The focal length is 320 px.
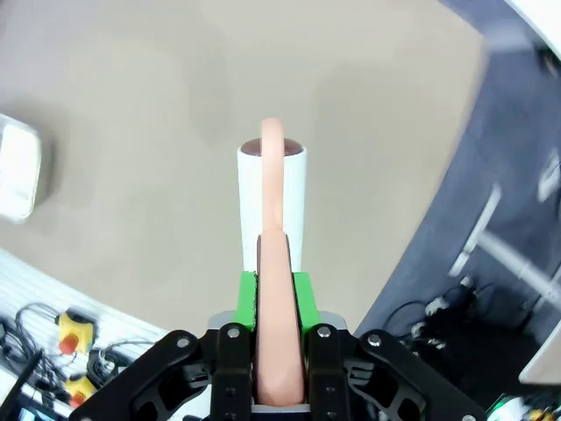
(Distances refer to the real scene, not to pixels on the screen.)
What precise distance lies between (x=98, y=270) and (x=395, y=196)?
43.6 centimetres

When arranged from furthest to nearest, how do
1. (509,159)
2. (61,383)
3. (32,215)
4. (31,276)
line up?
(509,159)
(61,383)
(31,276)
(32,215)

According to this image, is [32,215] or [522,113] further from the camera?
[522,113]

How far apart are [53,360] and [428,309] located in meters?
1.621

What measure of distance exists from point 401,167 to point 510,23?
4.779 feet

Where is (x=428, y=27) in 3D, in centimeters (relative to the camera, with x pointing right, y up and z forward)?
(19.5, 25.1, 34.0)

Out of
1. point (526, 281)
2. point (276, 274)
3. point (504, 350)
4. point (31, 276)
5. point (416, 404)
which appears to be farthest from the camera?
point (526, 281)

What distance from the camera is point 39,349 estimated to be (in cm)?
62.8

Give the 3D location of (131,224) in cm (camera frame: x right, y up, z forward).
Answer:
(-20.0, -1.1, 39.6)

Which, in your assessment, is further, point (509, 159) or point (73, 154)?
point (509, 159)

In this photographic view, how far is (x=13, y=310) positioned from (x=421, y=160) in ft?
3.135

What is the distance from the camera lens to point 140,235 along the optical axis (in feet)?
1.316

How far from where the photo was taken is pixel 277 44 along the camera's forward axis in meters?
0.340

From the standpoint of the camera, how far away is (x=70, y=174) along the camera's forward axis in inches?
14.43

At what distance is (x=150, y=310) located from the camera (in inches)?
17.26

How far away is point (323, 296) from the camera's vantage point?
0.449m

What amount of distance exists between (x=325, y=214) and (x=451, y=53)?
0.288m

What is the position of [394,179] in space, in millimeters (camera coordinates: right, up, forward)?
(150, 49, 402)

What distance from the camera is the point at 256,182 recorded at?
19.3 cm

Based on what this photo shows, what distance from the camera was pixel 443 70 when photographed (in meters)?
0.359

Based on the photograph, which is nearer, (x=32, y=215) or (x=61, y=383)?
(x=32, y=215)

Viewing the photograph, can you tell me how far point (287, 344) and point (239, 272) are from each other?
32.1 centimetres

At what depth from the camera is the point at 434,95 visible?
14.54 inches
